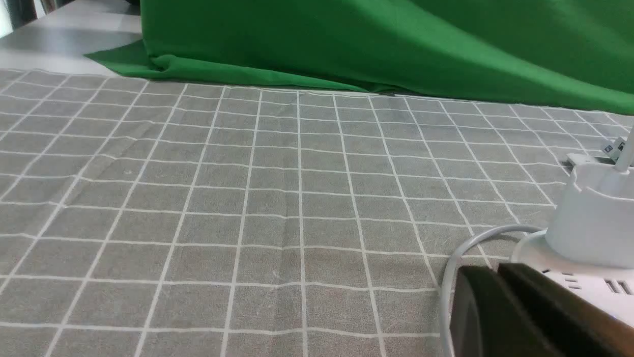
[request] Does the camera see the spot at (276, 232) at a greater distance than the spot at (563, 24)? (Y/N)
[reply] N.
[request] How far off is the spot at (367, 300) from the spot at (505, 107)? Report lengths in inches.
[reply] 16.7
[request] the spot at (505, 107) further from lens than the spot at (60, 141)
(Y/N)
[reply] Y.
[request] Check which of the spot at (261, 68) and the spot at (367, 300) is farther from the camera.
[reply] spot at (261, 68)
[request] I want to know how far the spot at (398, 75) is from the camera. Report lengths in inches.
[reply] 24.0
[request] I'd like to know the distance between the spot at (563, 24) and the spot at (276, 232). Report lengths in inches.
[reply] 18.7
